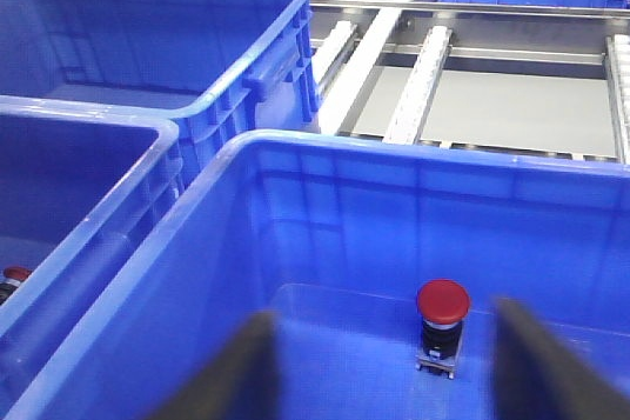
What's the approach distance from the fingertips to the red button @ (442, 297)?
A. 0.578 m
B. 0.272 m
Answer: B.
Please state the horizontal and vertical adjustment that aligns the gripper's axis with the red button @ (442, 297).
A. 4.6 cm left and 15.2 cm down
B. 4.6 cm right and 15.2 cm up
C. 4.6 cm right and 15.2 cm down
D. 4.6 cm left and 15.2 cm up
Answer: C.
